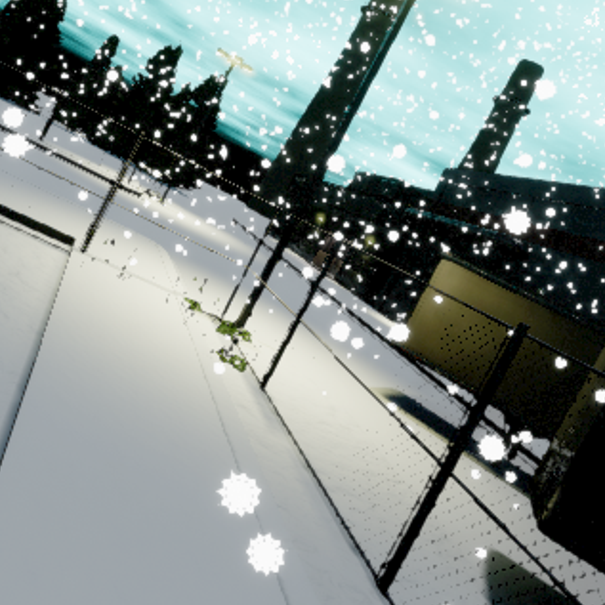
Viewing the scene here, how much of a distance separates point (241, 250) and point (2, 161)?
1605 centimetres

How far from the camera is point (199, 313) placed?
46.6 feet

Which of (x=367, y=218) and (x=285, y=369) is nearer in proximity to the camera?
(x=285, y=369)

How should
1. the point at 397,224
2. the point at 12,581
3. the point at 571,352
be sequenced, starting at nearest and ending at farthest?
the point at 12,581, the point at 571,352, the point at 397,224

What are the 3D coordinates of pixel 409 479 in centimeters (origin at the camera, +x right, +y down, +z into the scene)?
(183, 299, 1118)

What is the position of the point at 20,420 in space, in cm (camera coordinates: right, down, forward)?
(-260, 105, 565)

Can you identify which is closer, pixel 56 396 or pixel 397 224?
pixel 56 396

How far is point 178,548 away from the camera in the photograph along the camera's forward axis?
519 cm

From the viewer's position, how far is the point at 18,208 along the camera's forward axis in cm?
1394

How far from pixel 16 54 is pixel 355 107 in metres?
64.0

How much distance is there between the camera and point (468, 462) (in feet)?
48.5

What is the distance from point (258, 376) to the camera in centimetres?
1184

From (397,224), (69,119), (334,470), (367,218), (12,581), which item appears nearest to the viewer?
(12,581)

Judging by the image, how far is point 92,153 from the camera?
48691mm

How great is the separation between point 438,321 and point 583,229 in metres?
17.6

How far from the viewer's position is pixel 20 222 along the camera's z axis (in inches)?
540

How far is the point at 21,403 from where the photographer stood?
5.94 metres

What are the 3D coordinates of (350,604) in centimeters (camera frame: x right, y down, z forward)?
(43, 278, 617)

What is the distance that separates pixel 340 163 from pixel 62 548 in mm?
4113

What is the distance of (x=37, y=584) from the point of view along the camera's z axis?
13.2 ft

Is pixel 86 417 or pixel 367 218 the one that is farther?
pixel 367 218

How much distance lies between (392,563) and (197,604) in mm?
2646

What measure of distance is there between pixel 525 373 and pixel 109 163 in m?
39.0
